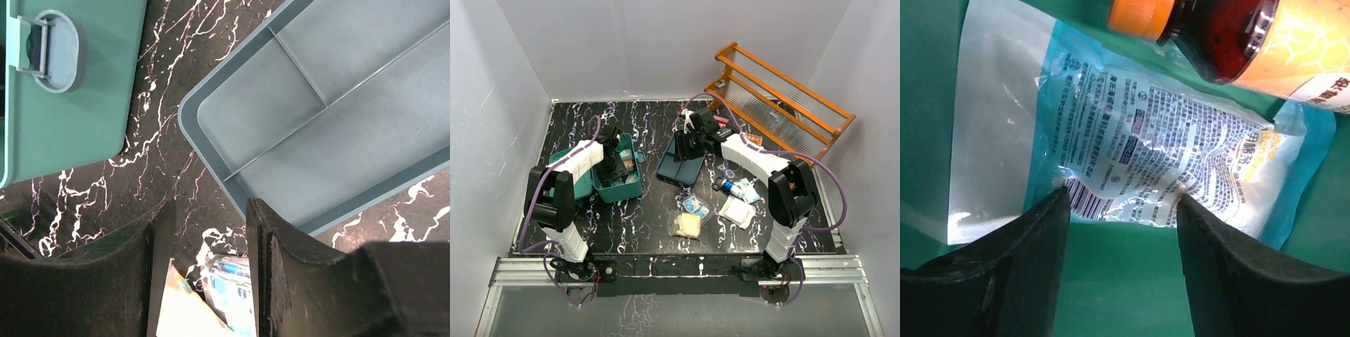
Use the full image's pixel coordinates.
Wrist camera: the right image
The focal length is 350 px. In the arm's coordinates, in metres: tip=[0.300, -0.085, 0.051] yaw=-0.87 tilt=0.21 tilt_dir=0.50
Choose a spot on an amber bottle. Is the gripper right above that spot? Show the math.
Amber bottle: pixel (1293, 20)
Spot straight below the gripper: (1121, 200)
Error right in the image ≈ 0.046 m
Error up in the image ≈ 0.078 m
Image right, in the arm's axes = (cos(yaw), sin(yaw)) = (cos(-0.87), sin(-0.87)) = (0.645, -0.764)
Image up, in the arm's axes = (-sin(yaw), cos(yaw)) = (0.764, 0.645)
Move = error right · image right + error up · image up = 0.046 · (0.645, -0.764) + 0.078 · (0.764, 0.645) = (0.089, 0.015) m
Target = tip + move = (0.300, -0.085) + (0.089, 0.015) = (0.389, -0.070) m
Distance to move = √(0.089² + 0.015²) = 0.090 m
Lined up (within 0.02 m)? 0.090 ≥ 0.02, so no
